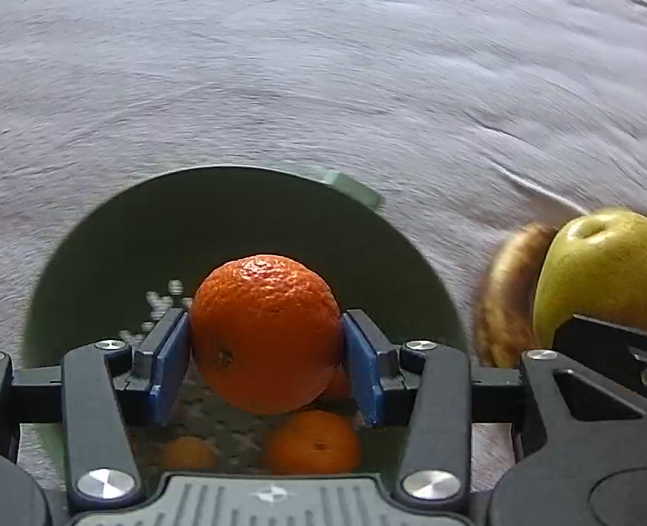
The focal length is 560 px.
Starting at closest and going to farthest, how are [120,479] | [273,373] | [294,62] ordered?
1. [120,479]
2. [273,373]
3. [294,62]

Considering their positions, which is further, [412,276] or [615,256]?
[412,276]

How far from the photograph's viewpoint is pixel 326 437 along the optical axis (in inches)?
9.99

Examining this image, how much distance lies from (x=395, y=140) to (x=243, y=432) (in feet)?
0.875

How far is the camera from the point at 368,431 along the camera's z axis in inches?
11.44

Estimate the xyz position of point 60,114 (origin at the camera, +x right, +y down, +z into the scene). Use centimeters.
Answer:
(-19.9, -11.0, 37.8)

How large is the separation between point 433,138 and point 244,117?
15.9 centimetres

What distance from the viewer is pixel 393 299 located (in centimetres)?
29.1

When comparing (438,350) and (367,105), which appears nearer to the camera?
(438,350)

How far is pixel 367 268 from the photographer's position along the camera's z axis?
295mm

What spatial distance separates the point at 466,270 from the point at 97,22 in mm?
399

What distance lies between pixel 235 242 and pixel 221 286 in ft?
0.531

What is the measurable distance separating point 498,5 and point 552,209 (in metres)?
0.384

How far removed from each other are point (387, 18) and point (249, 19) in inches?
6.16

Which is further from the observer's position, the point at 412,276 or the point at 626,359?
the point at 412,276

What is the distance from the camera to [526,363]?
0.098 metres

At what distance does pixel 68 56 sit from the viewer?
16.63 inches

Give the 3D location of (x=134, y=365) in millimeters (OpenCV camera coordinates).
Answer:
(-38, 22, 108)

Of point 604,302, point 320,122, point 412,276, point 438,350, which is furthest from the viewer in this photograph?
point 320,122

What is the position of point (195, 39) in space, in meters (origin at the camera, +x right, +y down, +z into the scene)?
(-0.116, -0.205, 0.474)

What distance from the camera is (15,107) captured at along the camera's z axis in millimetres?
371

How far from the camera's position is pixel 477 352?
1.100 ft

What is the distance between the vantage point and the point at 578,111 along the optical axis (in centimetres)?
53.6
